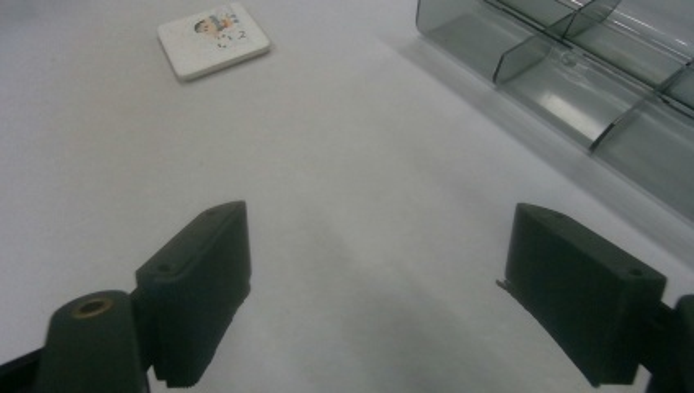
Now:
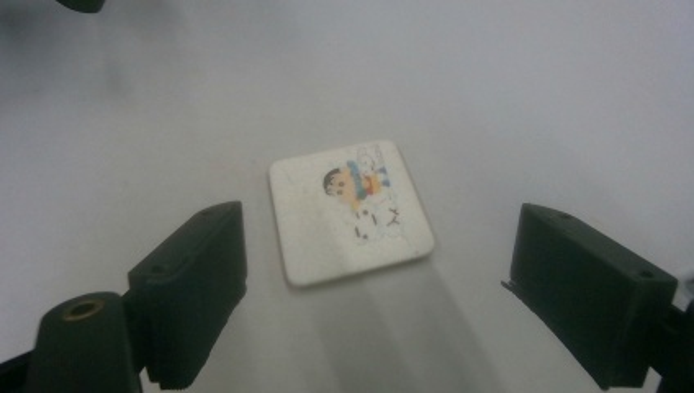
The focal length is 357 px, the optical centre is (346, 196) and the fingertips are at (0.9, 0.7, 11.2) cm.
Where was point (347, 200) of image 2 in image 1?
[211, 32]
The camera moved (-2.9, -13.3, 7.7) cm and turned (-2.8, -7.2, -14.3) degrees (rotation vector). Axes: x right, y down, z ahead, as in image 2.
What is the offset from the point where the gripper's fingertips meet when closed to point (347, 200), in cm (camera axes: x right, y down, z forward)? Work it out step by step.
In image 1: (211, 32)
Lens distortion: small
With the camera's turn undone = (211, 32) rotated by (2.8, 7.2, 14.3) degrees = (303, -7)
Parallax in y = -7 - 200 = -207 px
Pixels from centre = -7 - 196 = -203 px
Depth = (focal length × move down - pixels from centre × move ahead) / parallax = (357 × (-13.3) - (-203) × 7.7) / (-207) = (-4748.1 - (-1563.1)) / (-207) = -3185 / (-207) = 15.4 cm
Right of the camera = (x - centre x) × depth / focal length = (347 - 346) × 15.4 / 357 = 0.0 cm
Down from the camera = (y - centre y) × depth / focal length = (200 - 196) × 15.4 / 357 = 0.2 cm
From the fingertips = (right, down, depth) - fingertips = (0.0, 0.2, 15.4) - (0.9, 0.7, 11.2) = (-0.9, -0.5, 4.2) cm
Between the fingers? no
